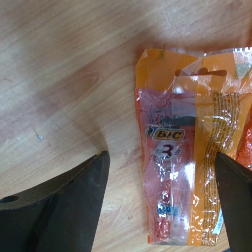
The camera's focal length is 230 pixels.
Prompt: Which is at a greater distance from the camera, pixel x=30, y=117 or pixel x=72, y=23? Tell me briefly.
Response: Pixel x=30, y=117 is further away.

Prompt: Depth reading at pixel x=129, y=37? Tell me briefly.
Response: It's 11.7 cm away.

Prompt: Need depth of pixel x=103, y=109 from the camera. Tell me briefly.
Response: 13.8 cm or so.

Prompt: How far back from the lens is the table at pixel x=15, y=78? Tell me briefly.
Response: 12.3 cm from the camera.

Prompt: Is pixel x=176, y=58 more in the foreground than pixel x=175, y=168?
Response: yes

